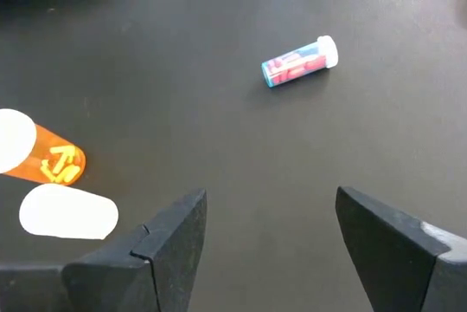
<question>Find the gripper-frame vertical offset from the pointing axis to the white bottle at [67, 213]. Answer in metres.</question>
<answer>0.043 metres down.</answer>
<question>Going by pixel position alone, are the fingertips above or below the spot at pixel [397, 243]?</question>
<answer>Above.</answer>
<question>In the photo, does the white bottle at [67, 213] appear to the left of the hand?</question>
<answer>Yes.</answer>
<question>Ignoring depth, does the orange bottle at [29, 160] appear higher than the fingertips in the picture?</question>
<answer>Yes.</answer>
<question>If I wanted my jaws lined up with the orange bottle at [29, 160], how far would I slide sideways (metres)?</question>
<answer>0.164 metres left.</answer>
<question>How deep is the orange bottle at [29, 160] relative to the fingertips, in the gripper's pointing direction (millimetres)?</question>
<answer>82 millimetres.</answer>
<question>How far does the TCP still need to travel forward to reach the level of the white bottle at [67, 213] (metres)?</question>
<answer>0.060 metres.</answer>
